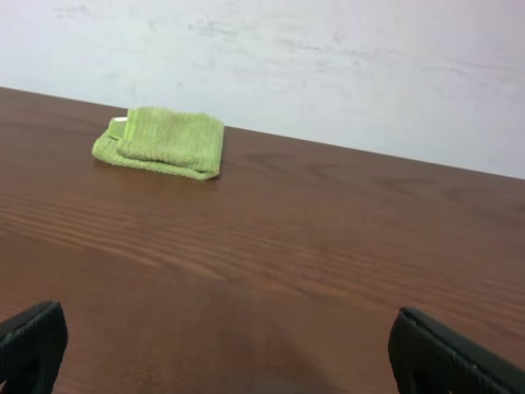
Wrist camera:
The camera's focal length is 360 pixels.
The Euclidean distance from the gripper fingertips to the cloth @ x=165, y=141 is 16 in.
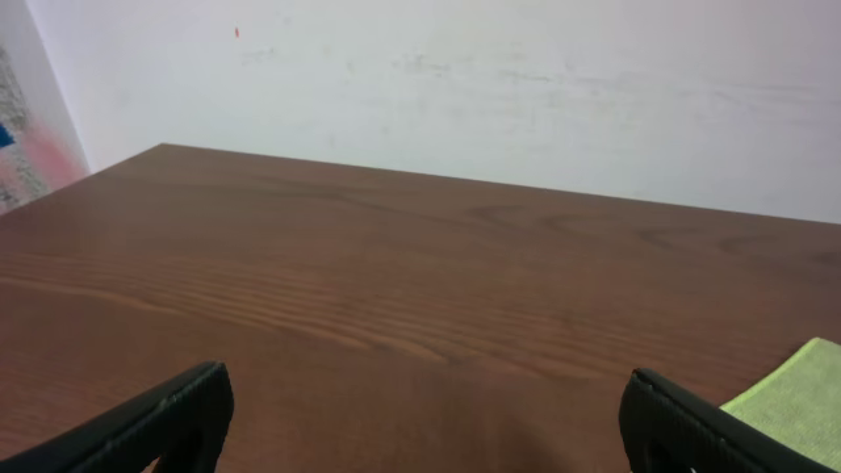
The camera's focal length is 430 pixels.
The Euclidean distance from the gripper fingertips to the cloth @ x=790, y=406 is 13 in.
